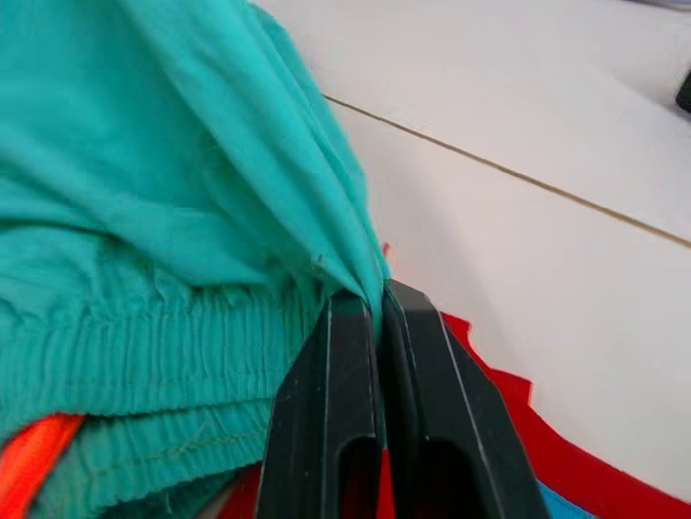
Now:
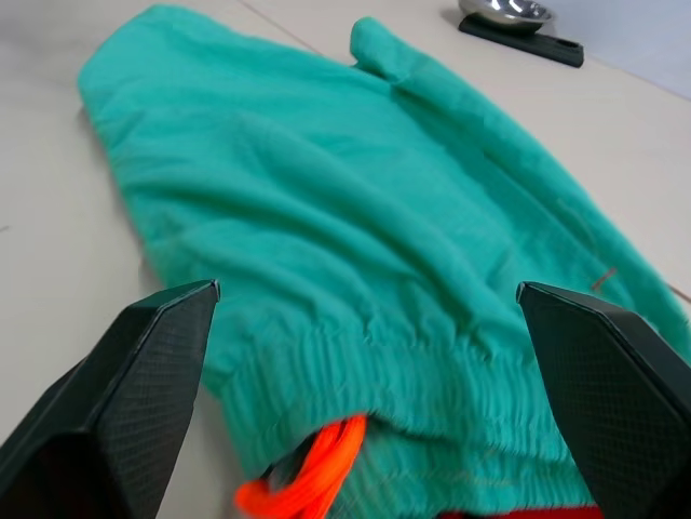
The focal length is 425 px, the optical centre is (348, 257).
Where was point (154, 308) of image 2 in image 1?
on the gripper
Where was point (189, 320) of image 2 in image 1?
on the gripper
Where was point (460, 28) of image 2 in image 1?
out of view
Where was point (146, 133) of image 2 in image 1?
out of view
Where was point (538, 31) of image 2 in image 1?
out of view
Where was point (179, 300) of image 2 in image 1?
on the gripper
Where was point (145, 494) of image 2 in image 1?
on the gripper
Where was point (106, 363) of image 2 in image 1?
on the gripper
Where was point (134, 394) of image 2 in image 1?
on the gripper
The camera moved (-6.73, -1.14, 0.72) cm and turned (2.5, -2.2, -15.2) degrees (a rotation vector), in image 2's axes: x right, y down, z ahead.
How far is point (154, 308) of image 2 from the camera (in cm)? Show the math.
Same point in image 1: it moves with the camera, so can't triangulate
Depth ~ 7.3 cm
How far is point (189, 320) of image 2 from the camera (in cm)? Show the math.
Same point in image 1: it moves with the camera, so can't triangulate
Depth ~ 8.5 cm
